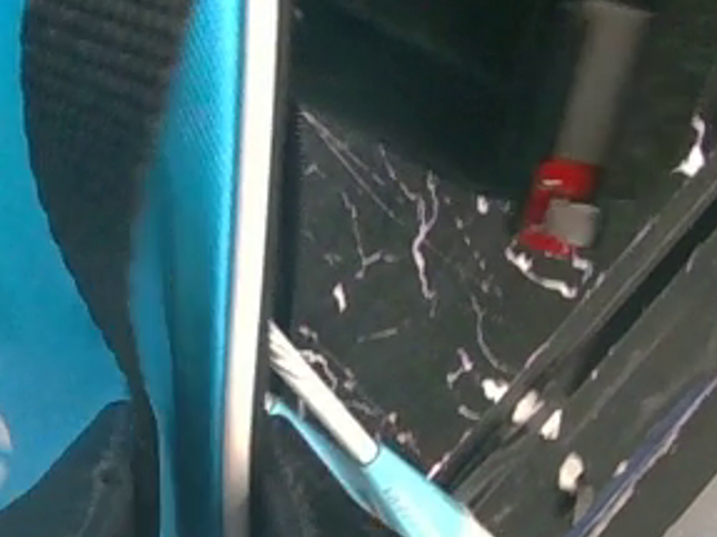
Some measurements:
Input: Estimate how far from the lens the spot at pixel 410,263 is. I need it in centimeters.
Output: The spot at pixel 410,263 sits about 32.7 cm away.
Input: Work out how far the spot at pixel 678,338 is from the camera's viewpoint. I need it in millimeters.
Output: It's roughly 439 mm from the lens.
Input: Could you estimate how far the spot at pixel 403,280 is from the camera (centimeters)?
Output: Around 32.8 cm.
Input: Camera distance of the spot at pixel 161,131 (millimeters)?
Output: 117 mm, roughly.
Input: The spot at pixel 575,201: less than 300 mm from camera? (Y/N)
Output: Y
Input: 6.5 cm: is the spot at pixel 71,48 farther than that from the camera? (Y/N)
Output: Y
